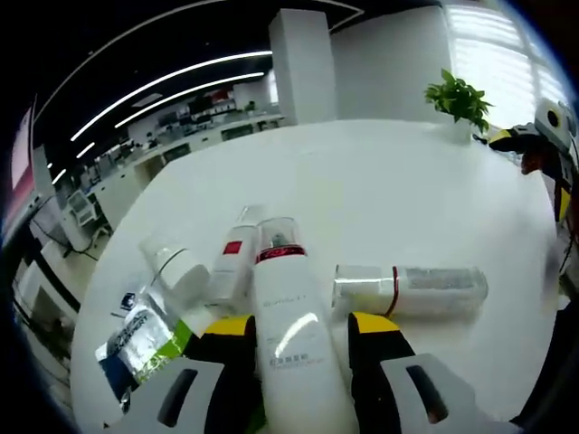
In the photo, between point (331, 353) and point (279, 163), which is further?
point (279, 163)

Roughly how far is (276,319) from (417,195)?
10.17 inches

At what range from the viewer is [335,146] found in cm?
49.2

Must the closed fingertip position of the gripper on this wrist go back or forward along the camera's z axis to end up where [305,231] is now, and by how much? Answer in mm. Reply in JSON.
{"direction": "forward", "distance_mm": 82}

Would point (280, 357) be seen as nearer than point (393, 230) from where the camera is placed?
Yes

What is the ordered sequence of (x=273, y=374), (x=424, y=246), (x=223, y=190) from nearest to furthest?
(x=273, y=374)
(x=424, y=246)
(x=223, y=190)

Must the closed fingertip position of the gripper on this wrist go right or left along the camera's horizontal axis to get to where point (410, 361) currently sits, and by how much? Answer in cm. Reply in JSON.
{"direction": "right", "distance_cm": 4.6}

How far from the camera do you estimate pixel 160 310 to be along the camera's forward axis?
131 mm

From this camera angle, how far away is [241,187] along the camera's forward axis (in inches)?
12.83

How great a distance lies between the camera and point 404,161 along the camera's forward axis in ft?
1.189

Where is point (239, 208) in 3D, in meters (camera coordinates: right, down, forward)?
(-0.085, -0.029, 0.265)

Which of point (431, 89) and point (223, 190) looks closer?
point (223, 190)

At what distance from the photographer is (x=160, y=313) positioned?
0.128 m

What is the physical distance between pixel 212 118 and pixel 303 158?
5.178 metres

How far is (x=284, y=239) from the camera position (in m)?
0.143

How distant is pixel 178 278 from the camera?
13.1 centimetres

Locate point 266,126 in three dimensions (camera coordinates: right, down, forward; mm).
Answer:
(-594, -1882, 3146)

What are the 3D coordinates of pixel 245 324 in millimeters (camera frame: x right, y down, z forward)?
(-28, 51, 90)

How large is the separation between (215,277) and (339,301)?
91 millimetres

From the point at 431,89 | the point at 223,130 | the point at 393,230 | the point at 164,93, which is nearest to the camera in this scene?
the point at 393,230

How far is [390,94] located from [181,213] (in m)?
3.205

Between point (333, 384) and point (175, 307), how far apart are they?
0.146 m

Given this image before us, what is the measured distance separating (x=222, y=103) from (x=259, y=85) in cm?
116.2

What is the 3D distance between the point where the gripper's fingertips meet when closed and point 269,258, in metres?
0.035

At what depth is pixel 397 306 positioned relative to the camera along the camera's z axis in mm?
106

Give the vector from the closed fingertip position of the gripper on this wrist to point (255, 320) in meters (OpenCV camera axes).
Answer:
(-0.022, 0.002, -0.026)

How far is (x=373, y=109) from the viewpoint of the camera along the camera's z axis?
8.666 feet
